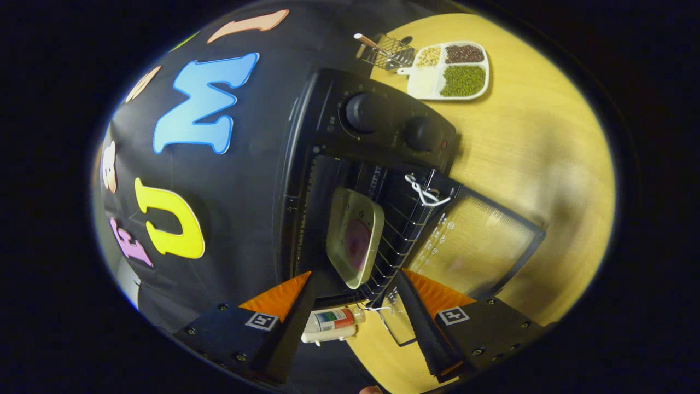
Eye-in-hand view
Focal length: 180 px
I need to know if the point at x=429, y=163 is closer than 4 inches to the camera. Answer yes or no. no
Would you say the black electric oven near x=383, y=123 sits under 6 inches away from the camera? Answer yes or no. yes
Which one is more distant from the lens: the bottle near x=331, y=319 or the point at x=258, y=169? point at x=258, y=169
